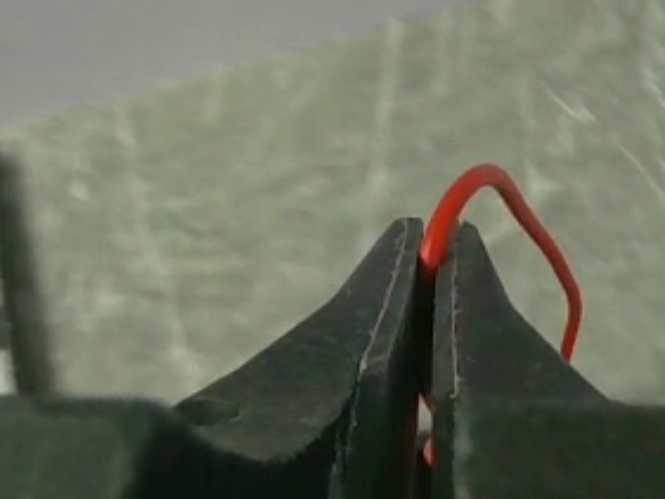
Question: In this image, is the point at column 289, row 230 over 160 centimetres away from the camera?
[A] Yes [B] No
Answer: [B]

